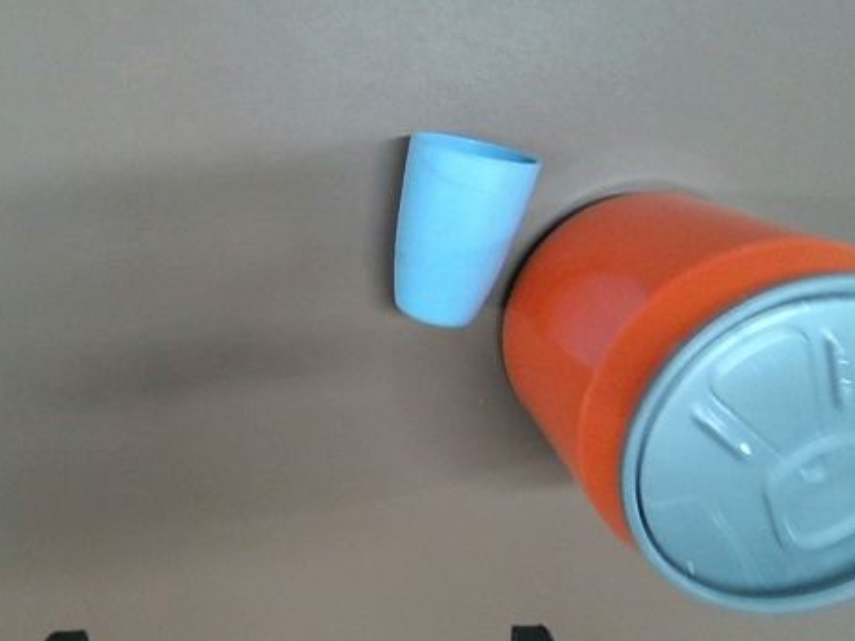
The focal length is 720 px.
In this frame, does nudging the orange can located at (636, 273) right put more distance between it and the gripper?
yes
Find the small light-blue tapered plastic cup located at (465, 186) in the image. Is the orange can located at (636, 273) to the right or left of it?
right
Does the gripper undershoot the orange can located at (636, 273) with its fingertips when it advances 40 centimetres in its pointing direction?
no
